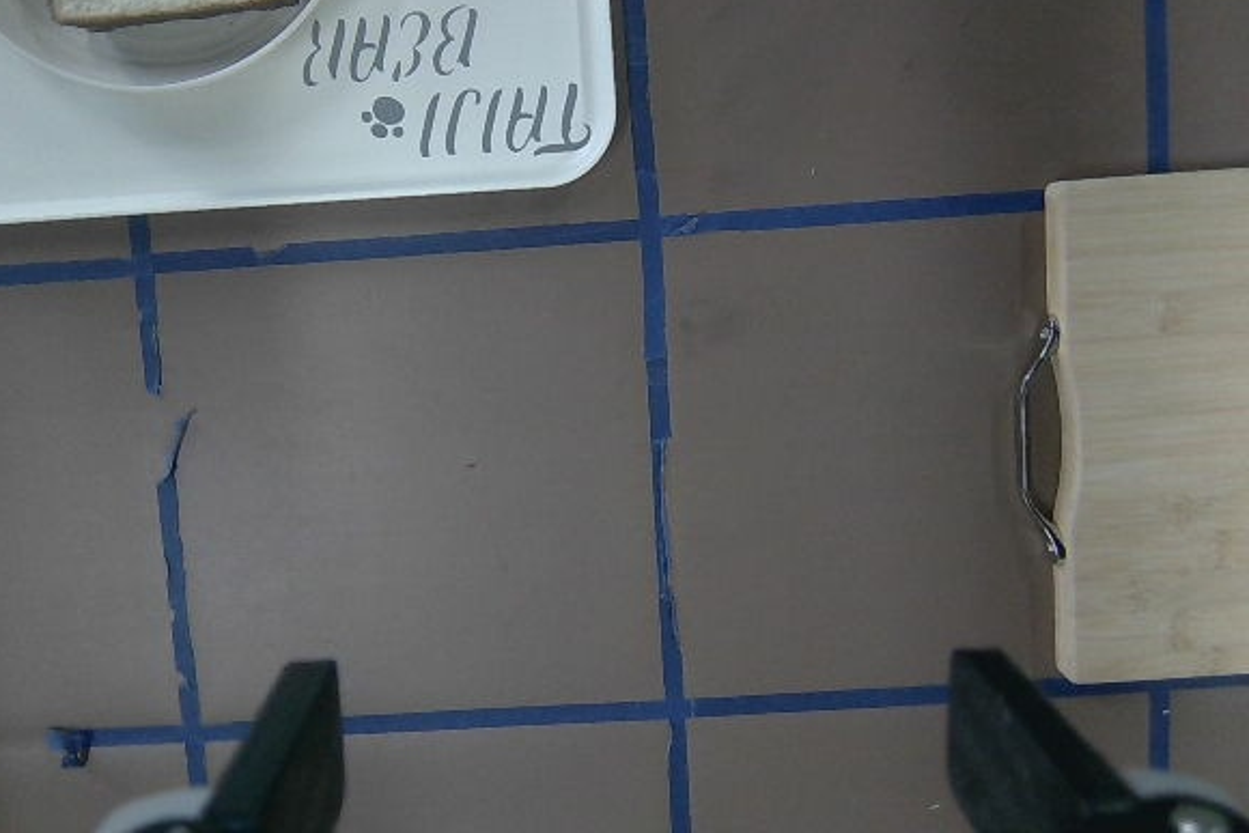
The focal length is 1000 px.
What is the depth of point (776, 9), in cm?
46.2
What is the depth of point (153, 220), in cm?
48.2
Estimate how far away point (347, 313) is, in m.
0.483
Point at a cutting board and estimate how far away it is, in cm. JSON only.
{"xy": [1146, 250], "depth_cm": 45.5}
